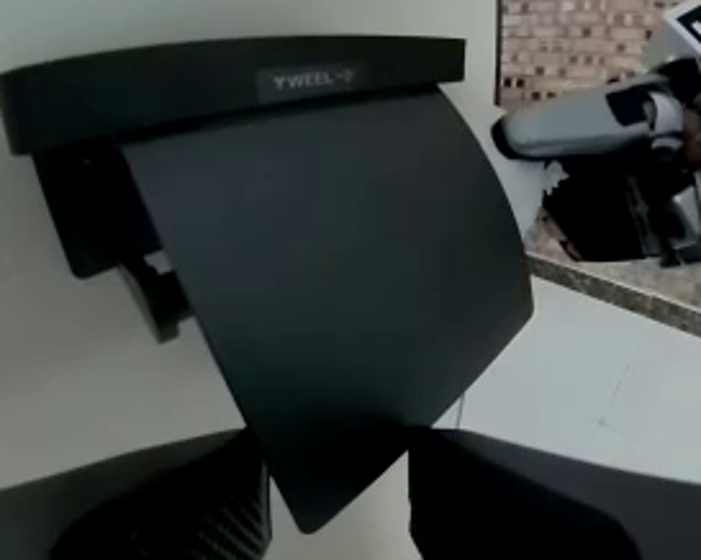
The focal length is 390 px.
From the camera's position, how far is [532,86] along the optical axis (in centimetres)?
174.9

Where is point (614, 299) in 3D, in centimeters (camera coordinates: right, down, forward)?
(138.3, 12.6, 182.5)

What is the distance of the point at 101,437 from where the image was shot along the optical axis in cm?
22.1

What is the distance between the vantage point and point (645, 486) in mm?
51

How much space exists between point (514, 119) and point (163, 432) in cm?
29.9

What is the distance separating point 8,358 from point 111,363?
6.0 cm

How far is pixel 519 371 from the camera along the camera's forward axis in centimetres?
155.7

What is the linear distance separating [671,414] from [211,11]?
184.1 cm

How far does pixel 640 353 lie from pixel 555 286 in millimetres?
597

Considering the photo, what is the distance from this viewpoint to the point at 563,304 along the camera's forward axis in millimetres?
1878

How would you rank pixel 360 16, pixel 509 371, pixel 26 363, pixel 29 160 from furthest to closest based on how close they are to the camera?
pixel 509 371, pixel 360 16, pixel 26 363, pixel 29 160

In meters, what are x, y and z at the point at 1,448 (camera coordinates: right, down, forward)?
(-0.211, 0.110, 0.180)

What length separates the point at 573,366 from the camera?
5.050 ft

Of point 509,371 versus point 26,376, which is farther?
point 509,371

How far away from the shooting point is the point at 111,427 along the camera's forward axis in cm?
22.4

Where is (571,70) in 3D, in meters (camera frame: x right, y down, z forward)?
(1.107, -1.008, 1.602)

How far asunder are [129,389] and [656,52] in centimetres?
39.2

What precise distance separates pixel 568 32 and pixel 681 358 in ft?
5.327

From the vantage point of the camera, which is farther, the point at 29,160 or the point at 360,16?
the point at 360,16

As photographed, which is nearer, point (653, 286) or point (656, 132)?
point (656, 132)

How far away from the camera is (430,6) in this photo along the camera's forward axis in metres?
0.267

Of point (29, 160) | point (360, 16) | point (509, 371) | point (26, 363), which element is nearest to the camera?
point (29, 160)

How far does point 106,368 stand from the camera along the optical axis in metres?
0.210
